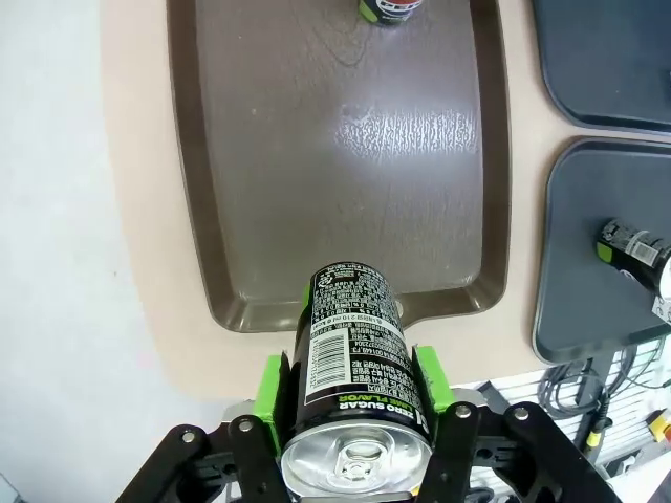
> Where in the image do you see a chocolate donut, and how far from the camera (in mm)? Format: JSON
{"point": null, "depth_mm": null}
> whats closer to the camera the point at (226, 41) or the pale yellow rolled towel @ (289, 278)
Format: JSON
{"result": null}
